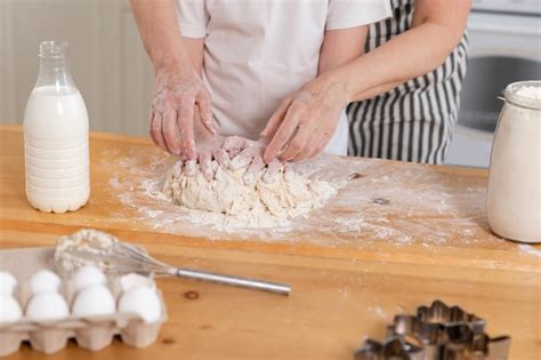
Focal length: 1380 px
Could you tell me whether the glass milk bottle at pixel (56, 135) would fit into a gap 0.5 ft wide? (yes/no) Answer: Yes.
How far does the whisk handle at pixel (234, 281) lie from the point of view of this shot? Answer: 5.3 ft.
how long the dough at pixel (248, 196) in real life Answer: 0.8 ft.
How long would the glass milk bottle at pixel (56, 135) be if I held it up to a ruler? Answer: 0.7 ft.
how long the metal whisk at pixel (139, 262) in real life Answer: 0.9 ft.
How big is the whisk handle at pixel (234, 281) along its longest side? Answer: 0.4 ft.
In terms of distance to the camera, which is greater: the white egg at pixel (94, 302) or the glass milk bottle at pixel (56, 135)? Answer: The glass milk bottle.
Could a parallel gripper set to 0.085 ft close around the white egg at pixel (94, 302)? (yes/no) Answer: No.
